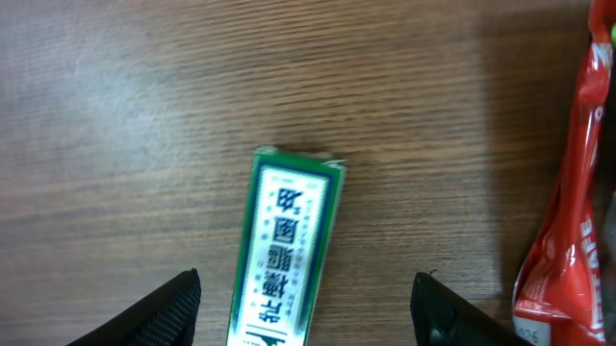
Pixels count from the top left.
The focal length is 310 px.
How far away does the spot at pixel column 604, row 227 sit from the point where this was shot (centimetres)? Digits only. 12.0
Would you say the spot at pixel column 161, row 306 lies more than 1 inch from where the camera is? yes
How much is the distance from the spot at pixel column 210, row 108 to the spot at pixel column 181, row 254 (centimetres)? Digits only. 7.0
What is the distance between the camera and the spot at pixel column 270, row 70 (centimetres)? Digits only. 13.2
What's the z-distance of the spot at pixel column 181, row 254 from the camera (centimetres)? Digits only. 14.8
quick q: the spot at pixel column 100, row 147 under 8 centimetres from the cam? no
